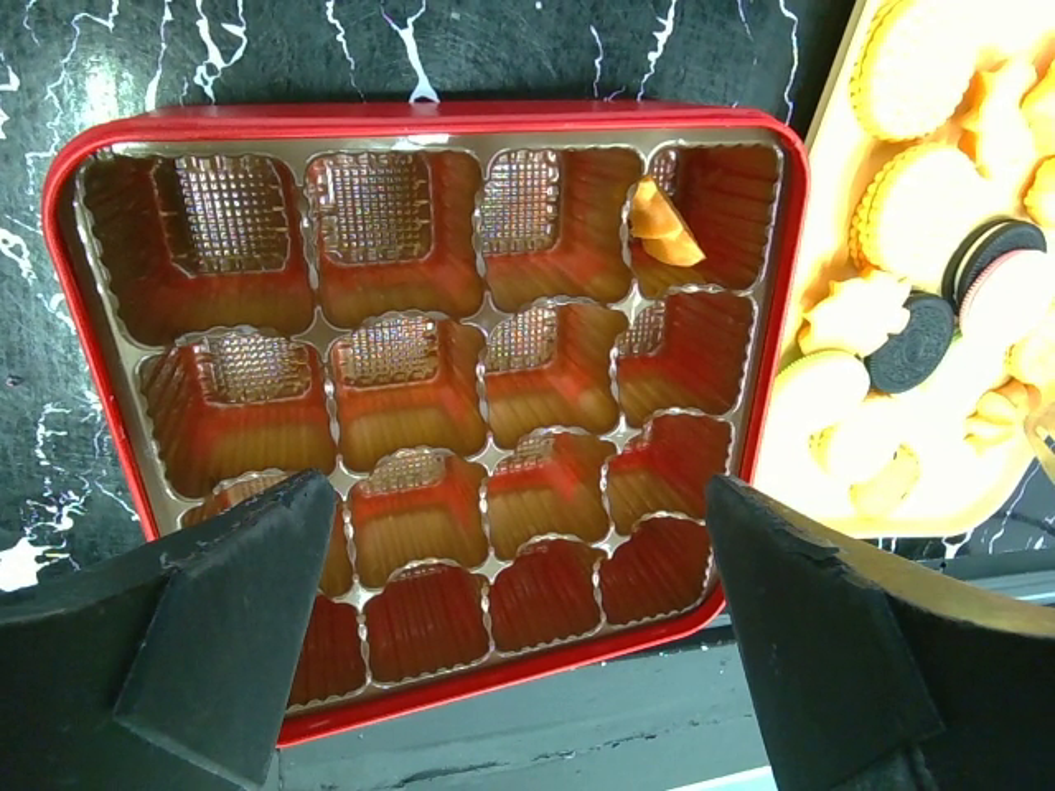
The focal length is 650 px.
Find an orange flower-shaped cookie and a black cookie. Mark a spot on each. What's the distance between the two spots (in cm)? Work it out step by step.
Orange flower-shaped cookie: at (862, 312), depth: about 25.1 cm
Black cookie: at (914, 353), depth: about 27.9 cm
Gap in the image plane: about 4.0 cm
Depth gap = 27.9 - 25.1 = 2.8 cm
Distance = sqrt(gap in the image plane^2 + depth gap^2) = sqrt(4.0^2 + 2.8^2) = 4.9 cm
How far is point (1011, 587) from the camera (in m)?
0.451
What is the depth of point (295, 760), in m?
0.287
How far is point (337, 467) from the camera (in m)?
0.175
